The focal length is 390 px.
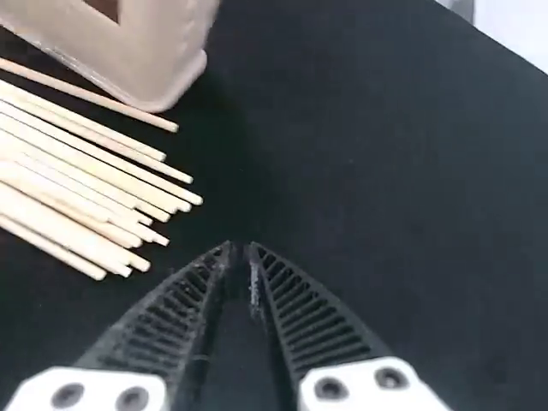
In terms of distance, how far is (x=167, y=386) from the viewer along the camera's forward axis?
0.077 meters

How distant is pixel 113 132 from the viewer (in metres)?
0.225

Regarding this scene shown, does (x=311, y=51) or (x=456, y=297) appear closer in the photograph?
(x=456, y=297)

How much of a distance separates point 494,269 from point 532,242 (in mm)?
52

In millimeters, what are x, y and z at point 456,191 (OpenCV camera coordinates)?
(145, -8, 300)

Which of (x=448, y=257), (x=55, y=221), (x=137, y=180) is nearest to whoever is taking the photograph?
(x=55, y=221)

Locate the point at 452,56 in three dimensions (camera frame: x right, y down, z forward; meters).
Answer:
(0.172, -0.136, 0.366)

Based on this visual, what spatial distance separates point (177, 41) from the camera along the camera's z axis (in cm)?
21.1

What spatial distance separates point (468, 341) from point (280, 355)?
212 mm

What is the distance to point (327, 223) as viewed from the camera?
0.252 metres

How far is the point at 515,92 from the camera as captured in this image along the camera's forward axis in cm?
37.7

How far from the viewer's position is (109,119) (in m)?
0.230

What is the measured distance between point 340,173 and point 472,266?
115mm

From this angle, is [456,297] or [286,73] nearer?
[456,297]

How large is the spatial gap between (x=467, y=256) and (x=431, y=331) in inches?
2.66

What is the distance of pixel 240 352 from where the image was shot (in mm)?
205

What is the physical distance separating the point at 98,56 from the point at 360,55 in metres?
0.206

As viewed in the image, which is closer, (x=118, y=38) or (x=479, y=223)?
(x=118, y=38)

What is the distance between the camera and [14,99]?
0.213 m

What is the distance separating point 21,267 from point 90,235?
0.033 metres

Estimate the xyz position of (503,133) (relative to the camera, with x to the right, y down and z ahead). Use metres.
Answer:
(0.208, -0.060, 0.347)

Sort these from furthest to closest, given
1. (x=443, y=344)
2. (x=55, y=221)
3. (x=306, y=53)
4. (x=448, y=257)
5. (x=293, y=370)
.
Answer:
(x=306, y=53)
(x=448, y=257)
(x=443, y=344)
(x=55, y=221)
(x=293, y=370)

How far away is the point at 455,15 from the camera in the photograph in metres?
0.395
